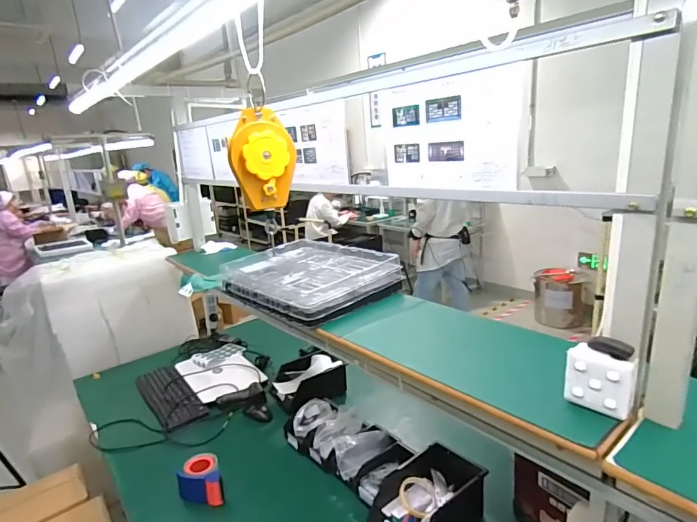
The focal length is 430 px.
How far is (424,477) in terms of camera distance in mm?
1103

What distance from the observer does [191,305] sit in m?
2.368

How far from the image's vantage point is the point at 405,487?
1.049 metres

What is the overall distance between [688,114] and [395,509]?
37.21 inches

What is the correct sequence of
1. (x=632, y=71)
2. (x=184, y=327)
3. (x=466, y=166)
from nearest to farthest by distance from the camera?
(x=632, y=71)
(x=466, y=166)
(x=184, y=327)

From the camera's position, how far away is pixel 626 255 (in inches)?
25.16

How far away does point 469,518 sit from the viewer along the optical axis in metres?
1.035

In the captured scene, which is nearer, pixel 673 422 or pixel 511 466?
pixel 673 422

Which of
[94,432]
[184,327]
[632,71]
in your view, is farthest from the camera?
[184,327]

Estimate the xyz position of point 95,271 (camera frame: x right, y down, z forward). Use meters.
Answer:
(-1.209, 0.052, 2.056)

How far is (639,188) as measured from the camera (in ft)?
1.989

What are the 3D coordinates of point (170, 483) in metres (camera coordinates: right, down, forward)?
(-0.506, 0.635, 1.223)

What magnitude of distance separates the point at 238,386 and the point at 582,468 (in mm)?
1317

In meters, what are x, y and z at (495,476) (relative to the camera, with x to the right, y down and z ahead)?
(0.379, 0.556, 1.107)

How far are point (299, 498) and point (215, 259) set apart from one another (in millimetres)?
1296

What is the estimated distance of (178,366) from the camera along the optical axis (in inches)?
73.85

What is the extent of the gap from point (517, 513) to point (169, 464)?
3.238 feet

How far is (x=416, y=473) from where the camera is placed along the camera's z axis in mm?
1108

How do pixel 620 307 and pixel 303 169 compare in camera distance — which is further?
pixel 303 169

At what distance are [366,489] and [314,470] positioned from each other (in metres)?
0.205

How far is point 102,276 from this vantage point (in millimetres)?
2075

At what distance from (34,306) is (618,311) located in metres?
2.175

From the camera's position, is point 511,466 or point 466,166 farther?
point 511,466
